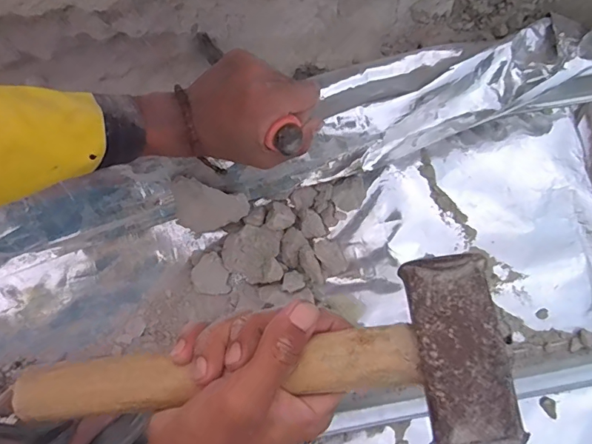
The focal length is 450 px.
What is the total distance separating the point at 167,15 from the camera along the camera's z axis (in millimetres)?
406

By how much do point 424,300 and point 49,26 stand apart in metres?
0.392

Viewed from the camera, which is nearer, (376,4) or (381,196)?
(376,4)

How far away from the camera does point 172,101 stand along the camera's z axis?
1.165 feet

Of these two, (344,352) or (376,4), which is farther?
(376,4)

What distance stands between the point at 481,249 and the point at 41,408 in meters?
0.423

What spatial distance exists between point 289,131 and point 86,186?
255 millimetres

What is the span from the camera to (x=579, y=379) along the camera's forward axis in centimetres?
46.8

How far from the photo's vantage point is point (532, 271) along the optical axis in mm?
488

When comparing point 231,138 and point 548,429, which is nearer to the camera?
point 231,138

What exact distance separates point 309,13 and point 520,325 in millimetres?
395

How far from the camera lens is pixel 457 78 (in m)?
0.439

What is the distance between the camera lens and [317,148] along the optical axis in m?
0.461

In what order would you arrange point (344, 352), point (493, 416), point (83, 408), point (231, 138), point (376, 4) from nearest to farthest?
point (493, 416)
point (344, 352)
point (83, 408)
point (231, 138)
point (376, 4)

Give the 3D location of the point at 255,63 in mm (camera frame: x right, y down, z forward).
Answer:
(-30, -118, 329)

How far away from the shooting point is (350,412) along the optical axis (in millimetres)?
460

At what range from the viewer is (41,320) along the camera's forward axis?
20.00 inches

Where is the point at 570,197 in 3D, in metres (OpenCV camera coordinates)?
(0.288, -0.025, 0.471)

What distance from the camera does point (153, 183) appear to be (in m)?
0.480

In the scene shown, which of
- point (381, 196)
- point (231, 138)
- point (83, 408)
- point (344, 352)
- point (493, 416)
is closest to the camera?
point (493, 416)

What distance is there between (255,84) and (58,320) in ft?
1.237

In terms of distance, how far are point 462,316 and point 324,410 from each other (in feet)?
0.292

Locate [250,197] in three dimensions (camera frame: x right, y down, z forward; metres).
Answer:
(-0.051, -0.027, 0.501)
